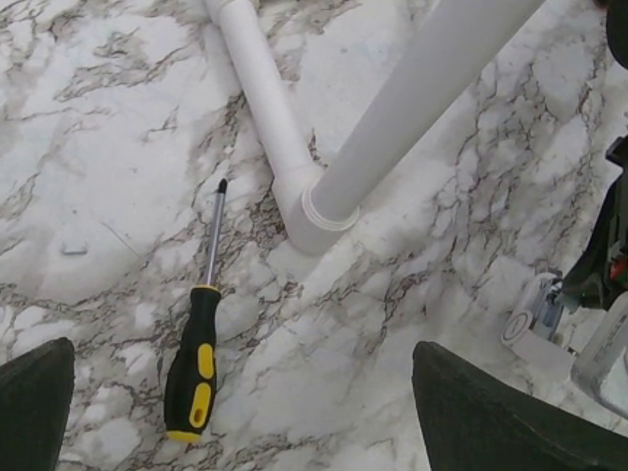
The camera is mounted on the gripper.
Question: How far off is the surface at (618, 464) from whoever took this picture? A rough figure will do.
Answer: about 7 cm

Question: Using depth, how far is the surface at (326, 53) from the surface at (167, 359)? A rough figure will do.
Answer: about 24 cm

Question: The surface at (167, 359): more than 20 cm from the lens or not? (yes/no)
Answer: yes

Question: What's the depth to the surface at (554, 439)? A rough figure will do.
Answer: about 8 cm

